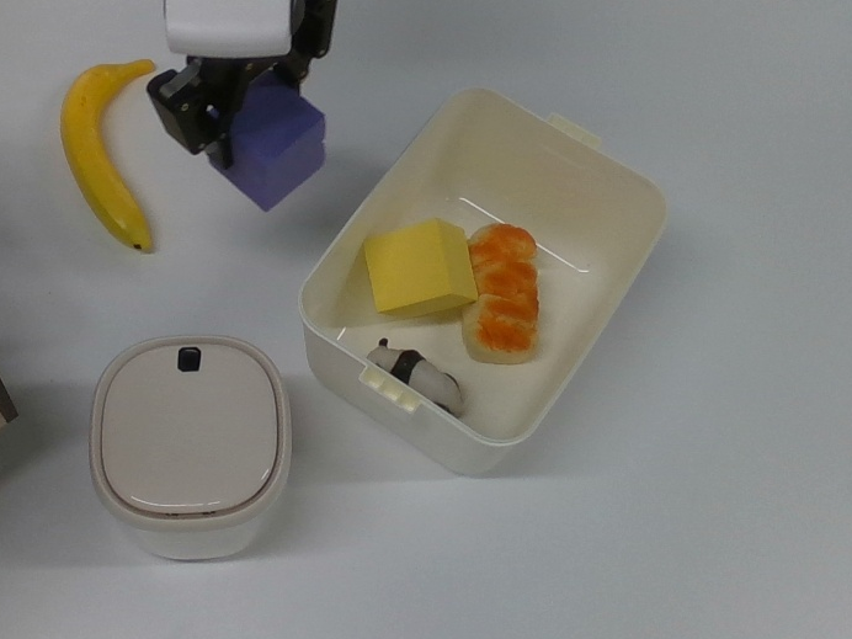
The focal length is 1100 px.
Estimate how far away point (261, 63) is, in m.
0.69
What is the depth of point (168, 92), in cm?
64.7
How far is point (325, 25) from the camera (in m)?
0.71
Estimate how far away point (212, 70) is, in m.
0.65
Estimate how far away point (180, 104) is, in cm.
64.7
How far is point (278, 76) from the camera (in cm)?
74.5
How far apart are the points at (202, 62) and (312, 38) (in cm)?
10.4
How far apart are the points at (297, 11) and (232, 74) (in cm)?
6.3
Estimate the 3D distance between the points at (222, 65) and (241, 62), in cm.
1.3
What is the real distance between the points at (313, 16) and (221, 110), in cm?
8.9
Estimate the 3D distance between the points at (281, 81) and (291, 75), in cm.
1.5
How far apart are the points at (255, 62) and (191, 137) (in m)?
0.06
